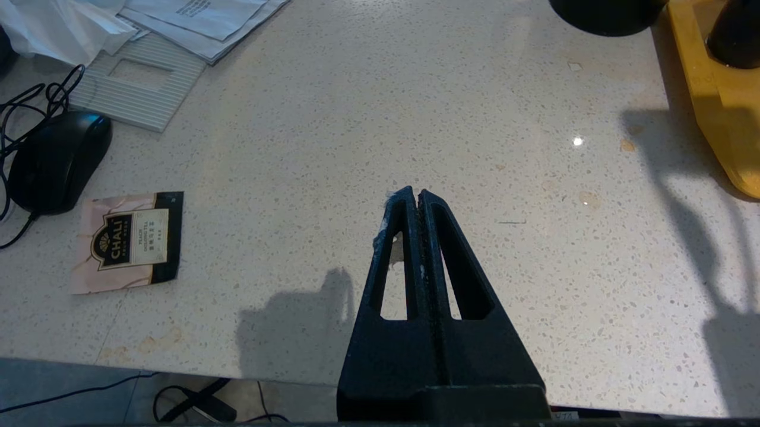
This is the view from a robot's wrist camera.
In a top-bottom mirrored copy of this photo, which side shows the yellow tray at (724,86), left or right?

right

Swinging the camera right or left would put the yellow tray at (724,86) farther from the centre of view. Which is it?

left

To bring the black mouse at (64,147) to the middle of the view, should the image content be dragged left or right?

right

